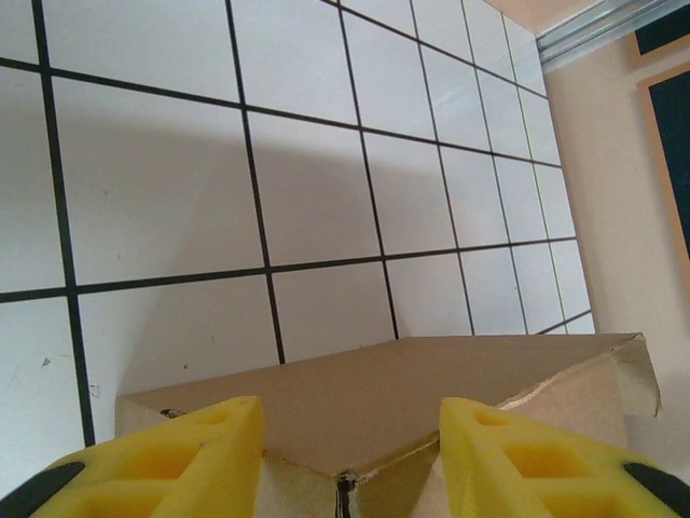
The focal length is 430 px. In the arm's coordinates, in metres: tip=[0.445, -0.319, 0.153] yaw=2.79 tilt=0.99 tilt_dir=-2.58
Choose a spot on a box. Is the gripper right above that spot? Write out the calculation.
Box: pixel (353, 416)
Spot straight below the gripper: (157, 396)
Gap right in the picture: about 0.022 m
Gap up in the picture: about -0.002 m
Picture right, in the arm's axes = (cos(yaw), sin(yaw)) = (cos(2.79), sin(2.79)) = (-0.939, 0.344)
Picture up, in the arm's axes = (-sin(yaw), cos(yaw)) = (-0.344, -0.939)
Move = gap right * picture right + gap up * picture up = 0.022 * (-0.939, 0.344) + (-0.002) * (-0.344, -0.939) = (-0.020, 0.009) m
Target = tip + move = (0.445, -0.319) + (-0.020, 0.009) = (0.425, -0.310) m
Distance to move = sqrt((-0.020)^2 + 0.009^2) = 0.022 m
Lined up (within 0.02 m)? 0.022 >= 0.02, so no
